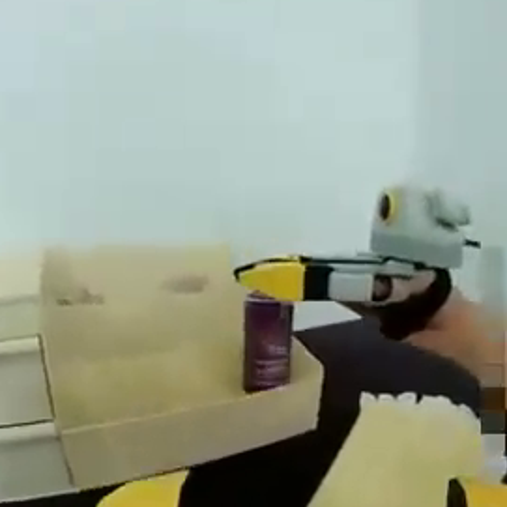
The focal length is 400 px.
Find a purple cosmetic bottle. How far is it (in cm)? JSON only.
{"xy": [264, 345], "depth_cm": 31.7}
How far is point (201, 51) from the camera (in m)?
0.409
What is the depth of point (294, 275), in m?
0.284
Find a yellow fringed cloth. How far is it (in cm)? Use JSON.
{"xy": [395, 479], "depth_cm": 25.5}
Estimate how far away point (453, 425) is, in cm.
31.6
